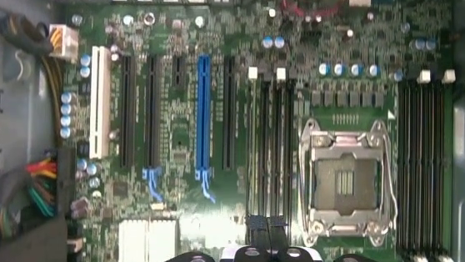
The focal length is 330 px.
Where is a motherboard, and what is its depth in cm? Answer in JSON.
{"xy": [210, 117], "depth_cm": 27.0}
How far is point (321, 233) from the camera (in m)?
0.27
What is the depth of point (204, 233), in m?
0.27
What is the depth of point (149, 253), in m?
0.26
